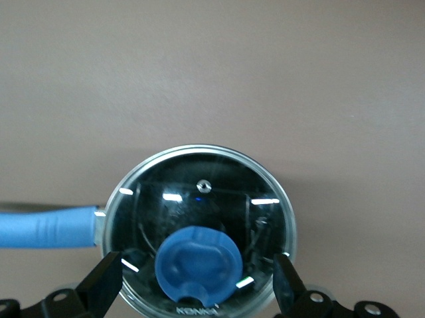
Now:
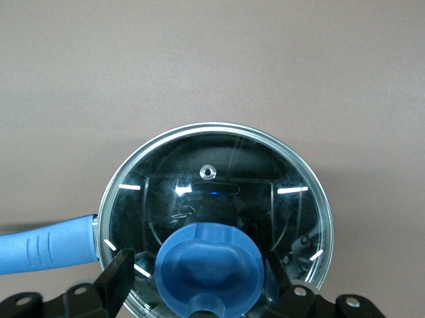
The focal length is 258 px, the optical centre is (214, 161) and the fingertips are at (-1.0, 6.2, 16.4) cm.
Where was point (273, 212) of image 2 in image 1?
[247, 219]
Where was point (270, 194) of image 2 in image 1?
[245, 204]
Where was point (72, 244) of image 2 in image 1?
[76, 229]
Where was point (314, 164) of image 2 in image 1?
[287, 175]
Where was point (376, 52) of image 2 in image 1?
[344, 83]
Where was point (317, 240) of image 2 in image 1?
[283, 244]
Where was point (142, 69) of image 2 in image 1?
[143, 83]
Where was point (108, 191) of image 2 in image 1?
[116, 192]
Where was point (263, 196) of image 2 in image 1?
[242, 205]
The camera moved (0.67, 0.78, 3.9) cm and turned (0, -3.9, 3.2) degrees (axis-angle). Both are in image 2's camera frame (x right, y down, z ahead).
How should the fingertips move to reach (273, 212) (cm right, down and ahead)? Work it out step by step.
Match in image 1: (247, 219)
Lens distortion: small
Corrected for the turn = (247, 219) rotated by (0, 3.9, -3.2) degrees = (268, 217)
Parallax in x = 268 - 273 = -5 px, too small to triangulate
Depth by eye: about 18.0 cm
Right of the camera = (x - centre x) * depth / focal length = (273 - 214) * 18.0 / 258 = 4.1 cm
Down from the camera = (y - centre y) * depth / focal length = (212 - 161) * 18.0 / 258 = 3.6 cm
From the fingertips = (right, down, depth) - fingertips = (4.1, 3.6, 18.0) - (-1.0, 6.2, 16.4) = (5.1, -2.6, 1.6) cm
If I closed now, would that point be between the fingertips? no
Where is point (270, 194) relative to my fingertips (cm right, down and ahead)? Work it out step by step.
Match in image 1: (245, 204)
Lens distortion: small
Corrected for the turn = (245, 204) rotated by (0, 3.9, -3.2) degrees = (265, 202)
Parallax in y = 202 - 194 = 8 px, too small to triangulate
Depth by eye: about 18.1 cm
Right of the camera = (x - centre x) * depth / focal length = (270 - 214) * 18.1 / 258 = 3.9 cm
Down from the camera = (y - centre y) * depth / focal length = (194 - 161) * 18.1 / 258 = 2.3 cm
From the fingertips = (right, down, depth) - fingertips = (3.9, 2.3, 18.1) - (-1.0, 6.2, 16.4) = (4.9, -3.9, 1.7) cm
If I closed now, would that point be between the fingertips? no
